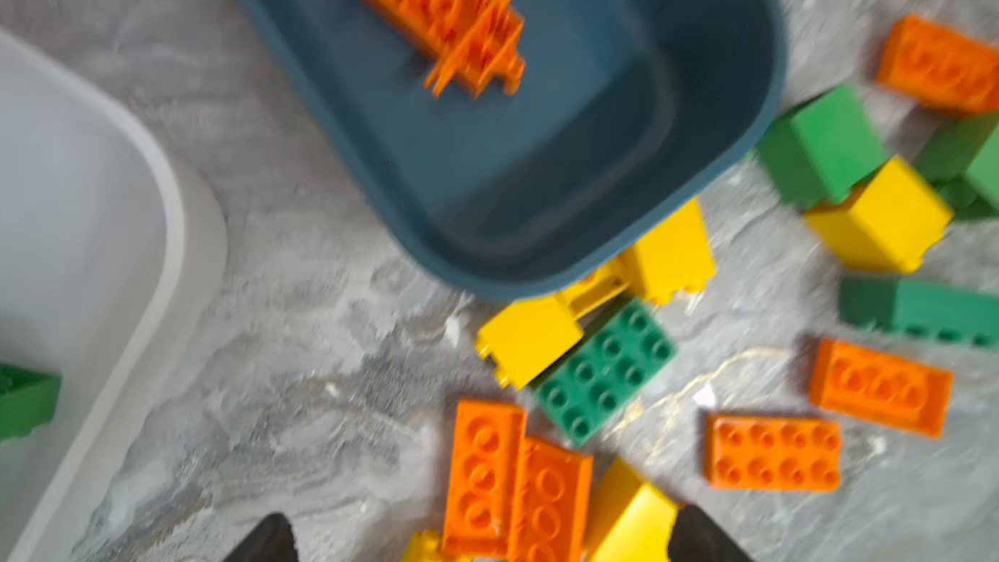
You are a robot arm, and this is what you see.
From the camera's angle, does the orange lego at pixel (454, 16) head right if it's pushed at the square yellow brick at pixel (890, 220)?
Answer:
yes
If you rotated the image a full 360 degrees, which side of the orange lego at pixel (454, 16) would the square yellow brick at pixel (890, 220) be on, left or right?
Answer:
right
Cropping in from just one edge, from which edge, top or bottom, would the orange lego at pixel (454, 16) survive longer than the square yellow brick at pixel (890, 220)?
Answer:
bottom
